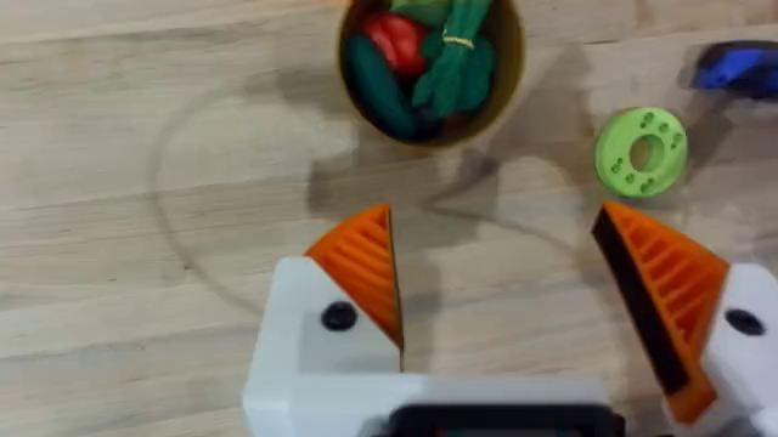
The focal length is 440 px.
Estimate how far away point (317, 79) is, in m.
0.395
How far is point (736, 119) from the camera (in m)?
0.447
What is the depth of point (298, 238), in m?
0.418
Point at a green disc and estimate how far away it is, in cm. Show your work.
Position in the image: (649, 125)
Edge pixels: (596, 152), (687, 152)
Size in pixels = 687 − 596 = 91 px
Actual size ≈ 9.0 cm
Distance from the camera = focal length × actual size / size in pixels = 440 × 9.0 / 91 = 43.5 cm
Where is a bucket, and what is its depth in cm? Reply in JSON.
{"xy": [501, 28], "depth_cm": 34.0}
